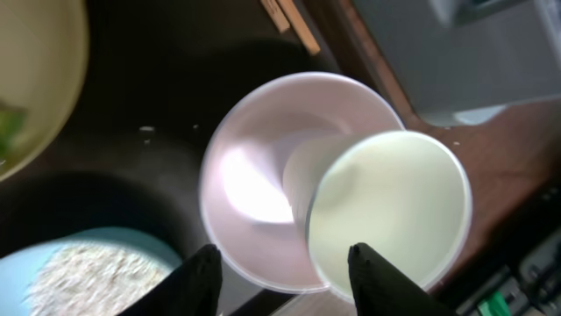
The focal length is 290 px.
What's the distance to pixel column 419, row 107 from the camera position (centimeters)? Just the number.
19.6
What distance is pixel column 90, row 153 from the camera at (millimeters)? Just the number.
163
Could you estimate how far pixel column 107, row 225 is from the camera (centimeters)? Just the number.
17.1
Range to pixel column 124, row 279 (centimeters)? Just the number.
17.1
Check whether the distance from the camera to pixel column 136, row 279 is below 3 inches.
no
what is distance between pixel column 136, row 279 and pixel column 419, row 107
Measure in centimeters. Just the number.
21.5
